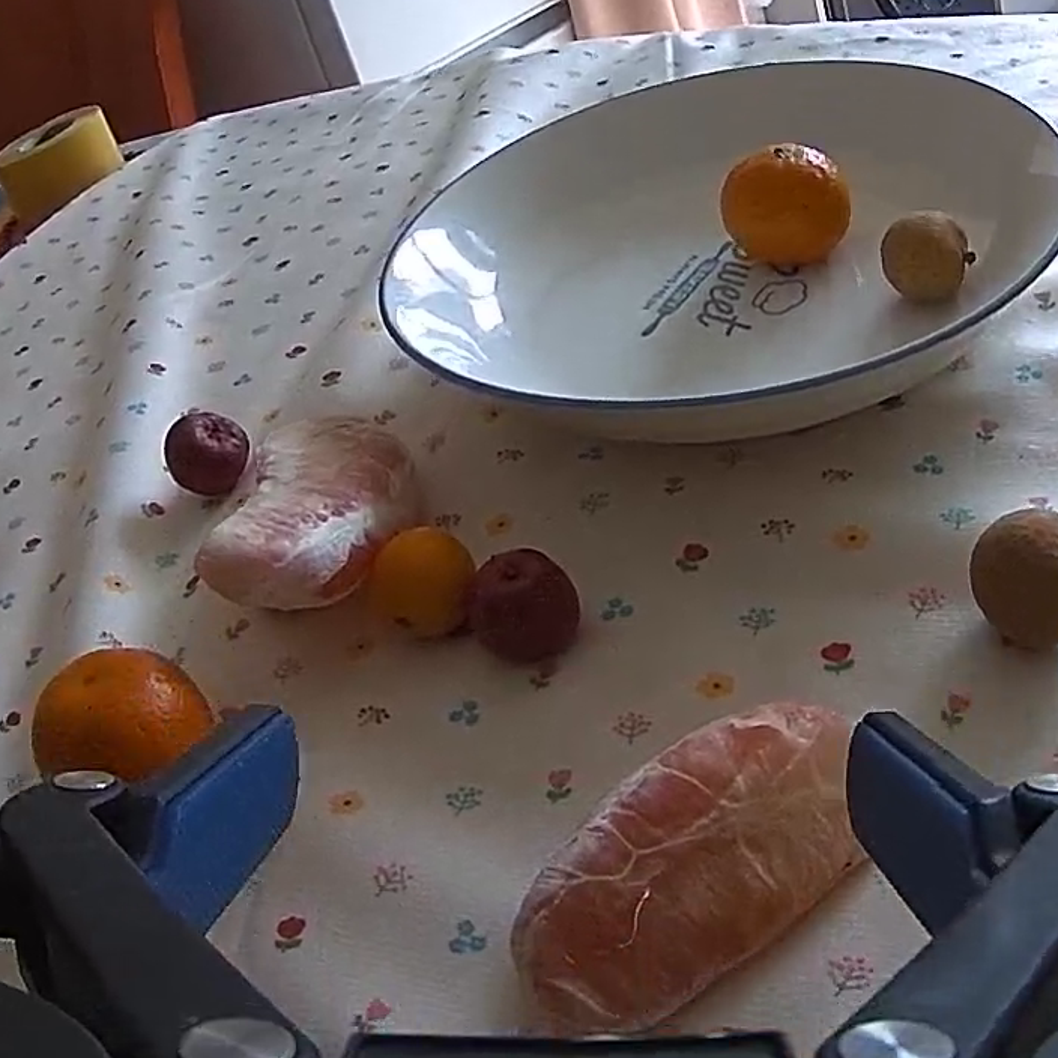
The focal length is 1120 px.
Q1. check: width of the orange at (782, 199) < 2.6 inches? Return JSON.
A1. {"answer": true}

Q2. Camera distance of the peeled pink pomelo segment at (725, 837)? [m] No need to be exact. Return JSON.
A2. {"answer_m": 0.18}

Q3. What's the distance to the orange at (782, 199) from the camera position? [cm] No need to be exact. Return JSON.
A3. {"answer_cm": 33}

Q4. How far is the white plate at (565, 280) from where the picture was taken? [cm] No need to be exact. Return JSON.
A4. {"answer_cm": 37}

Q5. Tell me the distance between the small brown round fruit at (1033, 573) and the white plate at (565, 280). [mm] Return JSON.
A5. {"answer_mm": 204}

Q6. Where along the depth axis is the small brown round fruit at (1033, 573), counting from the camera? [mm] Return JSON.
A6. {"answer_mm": 206}

